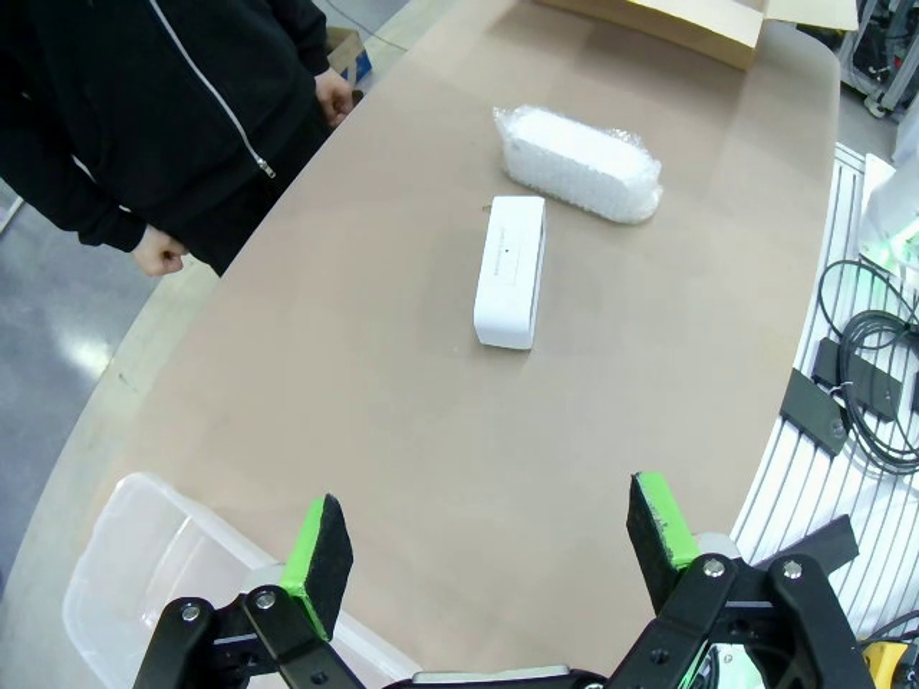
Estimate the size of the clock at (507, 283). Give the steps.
Actual size ≈ 14.0 cm
Edges: (501, 347), (517, 196)
Size in the image = √((517 − 501)² + (347 − 196)²) = 152 px
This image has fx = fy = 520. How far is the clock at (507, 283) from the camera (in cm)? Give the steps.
Distance = focal length × actual size ÷ size in the image = 520 × 14.0 ÷ 152 = 47.9 cm
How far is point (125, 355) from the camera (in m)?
1.641
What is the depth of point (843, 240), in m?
0.631
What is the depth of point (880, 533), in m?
0.489
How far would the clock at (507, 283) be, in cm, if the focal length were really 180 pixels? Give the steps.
Distance = focal length × actual size ÷ size in the image = 180 × 14.0 ÷ 152 = 16.6 cm
